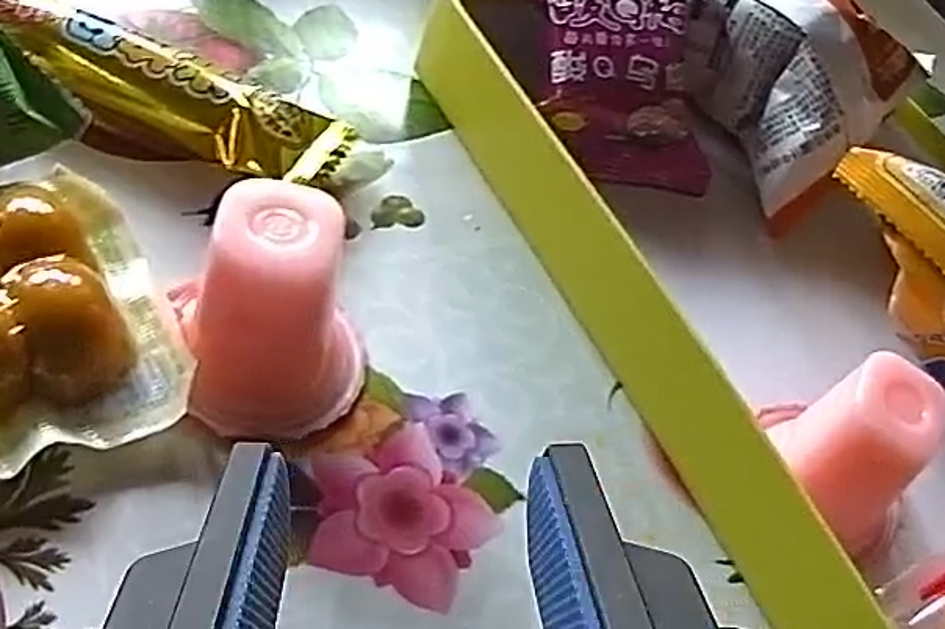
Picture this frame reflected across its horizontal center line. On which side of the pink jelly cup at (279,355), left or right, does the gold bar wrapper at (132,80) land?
Left
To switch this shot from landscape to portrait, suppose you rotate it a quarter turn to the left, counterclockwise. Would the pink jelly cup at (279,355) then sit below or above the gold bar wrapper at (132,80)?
Above
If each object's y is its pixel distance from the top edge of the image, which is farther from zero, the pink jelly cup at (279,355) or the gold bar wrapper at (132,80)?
The pink jelly cup
